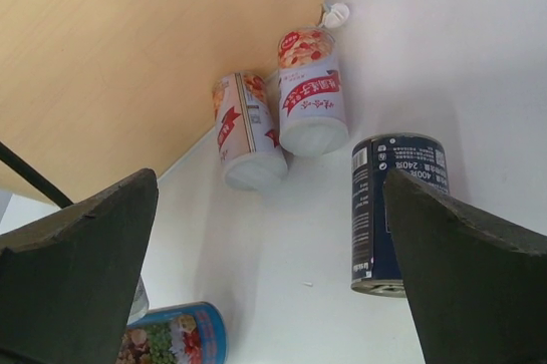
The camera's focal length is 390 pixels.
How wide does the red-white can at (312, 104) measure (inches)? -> 2.3 inches.
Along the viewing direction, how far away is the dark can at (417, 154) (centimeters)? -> 28.4 centimeters.
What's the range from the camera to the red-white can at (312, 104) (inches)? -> 14.2 inches.
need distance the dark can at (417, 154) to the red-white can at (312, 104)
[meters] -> 0.111 meters.
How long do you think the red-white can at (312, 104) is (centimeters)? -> 13.4 centimeters.
